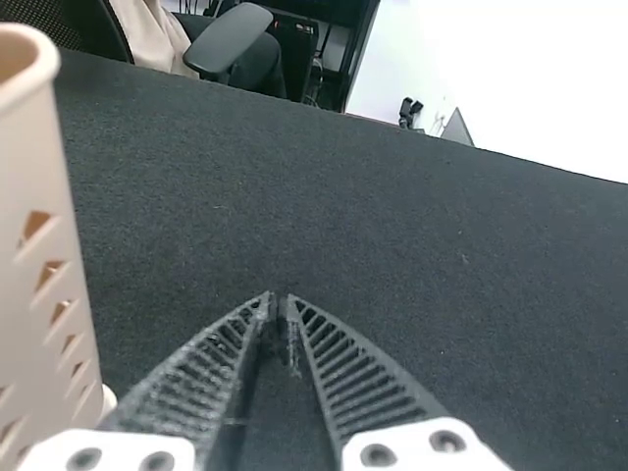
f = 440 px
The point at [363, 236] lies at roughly 0.348 meters from the camera.
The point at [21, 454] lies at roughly 0.127 meters from the camera.
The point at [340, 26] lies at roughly 2.103 meters from the camera.
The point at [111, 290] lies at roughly 0.262 meters from the camera.
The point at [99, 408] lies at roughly 0.174 meters from the camera.
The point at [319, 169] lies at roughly 0.390 meters from the camera.
